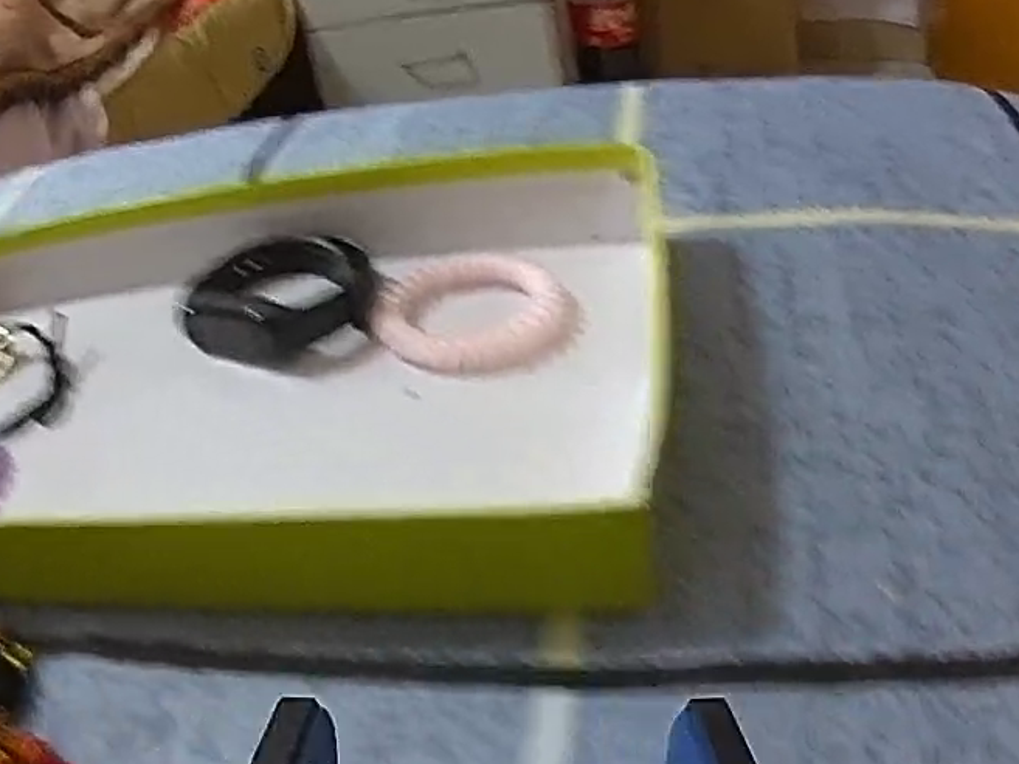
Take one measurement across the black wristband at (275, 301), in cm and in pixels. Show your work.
Physical span ~ 5.9 cm
Endpoints: (191, 342), (367, 257)
Apparent span = sqrt((367 - 191)**2 + (342 - 257)**2) = 195 px
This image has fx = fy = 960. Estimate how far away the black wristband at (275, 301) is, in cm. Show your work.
Depth = focal length * physical span / apparent span = 960 * 5.9 / 195 = 29.0 cm
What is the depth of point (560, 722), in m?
0.177
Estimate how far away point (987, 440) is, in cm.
20.6
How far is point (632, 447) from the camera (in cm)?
22.5
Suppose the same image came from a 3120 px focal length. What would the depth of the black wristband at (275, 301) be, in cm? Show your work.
Depth = focal length * physical span / apparent span = 3120 * 5.9 / 195 = 94.4 cm
